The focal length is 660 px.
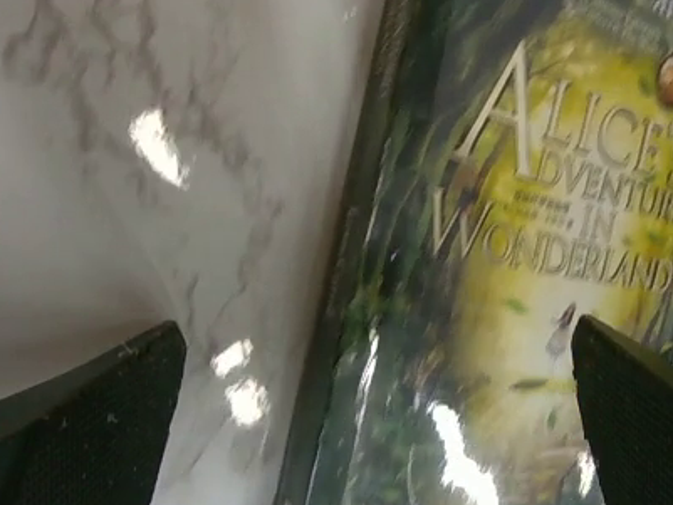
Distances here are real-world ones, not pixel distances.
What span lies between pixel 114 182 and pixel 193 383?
0.051m

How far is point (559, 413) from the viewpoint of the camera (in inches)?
8.22

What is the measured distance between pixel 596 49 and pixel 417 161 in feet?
0.234

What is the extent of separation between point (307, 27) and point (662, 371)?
0.109 metres

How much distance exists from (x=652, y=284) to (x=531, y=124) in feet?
0.278

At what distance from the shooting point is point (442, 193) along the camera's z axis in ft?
0.549

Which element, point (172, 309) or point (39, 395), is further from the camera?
point (172, 309)

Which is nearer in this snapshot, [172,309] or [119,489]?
[119,489]

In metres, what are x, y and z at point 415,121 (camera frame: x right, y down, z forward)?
(0.019, -0.032, 0.160)

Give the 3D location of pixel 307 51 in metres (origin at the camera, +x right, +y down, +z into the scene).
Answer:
(-0.007, -0.049, 0.158)

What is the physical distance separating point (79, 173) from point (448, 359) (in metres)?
0.104

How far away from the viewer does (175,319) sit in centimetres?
15.5

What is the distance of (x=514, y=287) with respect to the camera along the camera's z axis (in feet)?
0.614

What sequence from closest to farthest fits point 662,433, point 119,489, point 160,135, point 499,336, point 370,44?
point 662,433, point 119,489, point 160,135, point 370,44, point 499,336

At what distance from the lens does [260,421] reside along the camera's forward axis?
17.2cm

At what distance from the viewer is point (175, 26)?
14.2 cm

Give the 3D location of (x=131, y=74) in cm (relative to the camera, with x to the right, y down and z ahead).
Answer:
(-4.3, -3.7, 14.0)

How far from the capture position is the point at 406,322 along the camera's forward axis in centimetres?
17.0

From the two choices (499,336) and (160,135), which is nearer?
(160,135)

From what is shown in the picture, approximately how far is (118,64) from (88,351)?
0.062 metres

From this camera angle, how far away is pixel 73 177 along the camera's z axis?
13.8 centimetres

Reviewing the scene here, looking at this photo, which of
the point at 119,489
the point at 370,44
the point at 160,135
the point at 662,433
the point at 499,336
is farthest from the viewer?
the point at 499,336

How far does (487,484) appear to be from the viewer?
19.7 centimetres
